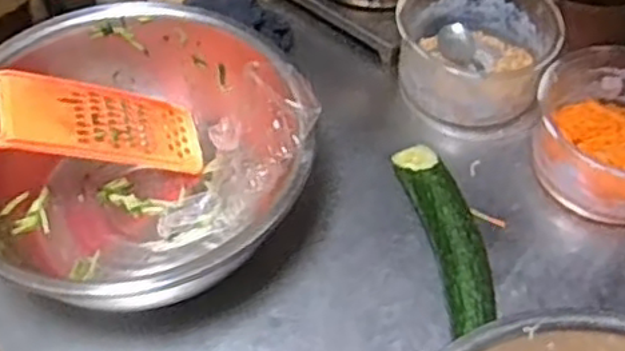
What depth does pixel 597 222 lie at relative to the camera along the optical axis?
2.679 ft

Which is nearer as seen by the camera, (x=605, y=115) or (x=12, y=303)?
(x=12, y=303)

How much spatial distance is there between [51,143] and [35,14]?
4.348 feet

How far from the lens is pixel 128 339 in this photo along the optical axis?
0.73 meters

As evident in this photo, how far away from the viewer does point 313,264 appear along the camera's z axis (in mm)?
778

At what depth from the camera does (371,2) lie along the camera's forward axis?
0.95 metres

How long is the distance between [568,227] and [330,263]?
0.819 feet

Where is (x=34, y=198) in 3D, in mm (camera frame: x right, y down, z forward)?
(-277, 22, 817)

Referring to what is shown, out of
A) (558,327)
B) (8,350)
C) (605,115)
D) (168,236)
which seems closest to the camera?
(558,327)

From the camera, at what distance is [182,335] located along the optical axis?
736mm

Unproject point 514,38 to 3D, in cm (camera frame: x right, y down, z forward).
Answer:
(24.0, -16.3, 95.0)

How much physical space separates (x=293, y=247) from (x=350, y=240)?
0.185 ft

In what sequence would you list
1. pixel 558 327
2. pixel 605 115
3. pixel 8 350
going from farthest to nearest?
pixel 605 115 → pixel 8 350 → pixel 558 327

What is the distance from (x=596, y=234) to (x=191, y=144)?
0.43 m

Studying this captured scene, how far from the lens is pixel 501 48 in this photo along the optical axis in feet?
3.15

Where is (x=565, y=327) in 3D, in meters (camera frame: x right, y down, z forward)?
(0.193, 0.116, 0.617)

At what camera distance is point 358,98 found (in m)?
1.01

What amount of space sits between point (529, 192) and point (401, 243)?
160mm

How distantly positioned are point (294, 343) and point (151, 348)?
12.7 centimetres

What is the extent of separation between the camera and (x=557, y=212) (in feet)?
2.73

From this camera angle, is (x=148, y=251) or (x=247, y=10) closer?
(x=148, y=251)

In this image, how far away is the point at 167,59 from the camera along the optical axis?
2.836 ft

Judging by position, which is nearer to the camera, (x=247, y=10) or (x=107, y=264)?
(x=107, y=264)
